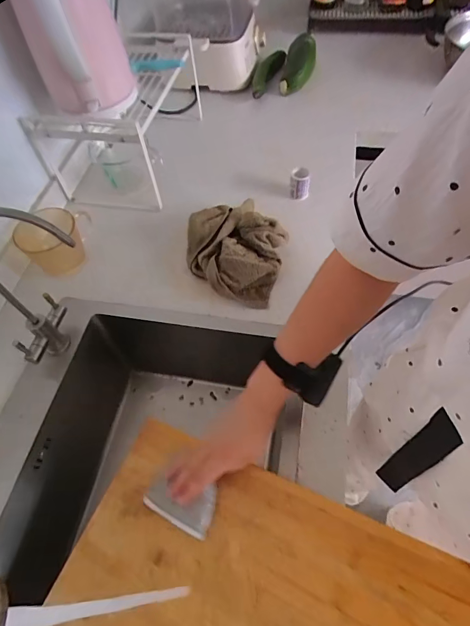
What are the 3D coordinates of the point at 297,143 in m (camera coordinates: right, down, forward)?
(0.140, -0.379, 0.815)

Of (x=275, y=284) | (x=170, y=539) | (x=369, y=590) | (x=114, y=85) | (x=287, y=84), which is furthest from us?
(x=287, y=84)

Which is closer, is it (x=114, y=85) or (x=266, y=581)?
(x=266, y=581)

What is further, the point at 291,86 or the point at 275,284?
the point at 291,86

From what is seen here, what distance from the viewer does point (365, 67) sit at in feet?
3.13

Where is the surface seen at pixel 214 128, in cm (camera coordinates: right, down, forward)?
(-5.2, -46.2, 91.4)

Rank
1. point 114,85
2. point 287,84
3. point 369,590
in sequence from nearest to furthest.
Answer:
point 369,590 < point 114,85 < point 287,84

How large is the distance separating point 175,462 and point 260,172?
0.58 meters

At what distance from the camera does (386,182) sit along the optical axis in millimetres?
259

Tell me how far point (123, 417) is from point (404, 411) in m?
0.53

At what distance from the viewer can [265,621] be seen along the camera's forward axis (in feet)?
1.21

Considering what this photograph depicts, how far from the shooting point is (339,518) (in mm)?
396

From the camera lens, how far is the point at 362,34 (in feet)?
3.05

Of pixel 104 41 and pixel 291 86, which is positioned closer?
pixel 104 41

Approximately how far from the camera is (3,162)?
622 mm

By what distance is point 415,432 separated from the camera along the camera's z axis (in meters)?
0.39

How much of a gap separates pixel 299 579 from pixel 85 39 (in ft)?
2.83

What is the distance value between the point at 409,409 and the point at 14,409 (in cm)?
54.2

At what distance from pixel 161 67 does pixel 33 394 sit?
633mm

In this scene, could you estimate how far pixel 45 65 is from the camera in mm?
579

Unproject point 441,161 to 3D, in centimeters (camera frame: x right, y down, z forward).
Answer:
(12.0, -8.8, 21.2)

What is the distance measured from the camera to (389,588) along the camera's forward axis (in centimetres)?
35.0

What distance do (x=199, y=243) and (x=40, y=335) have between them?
0.29 m
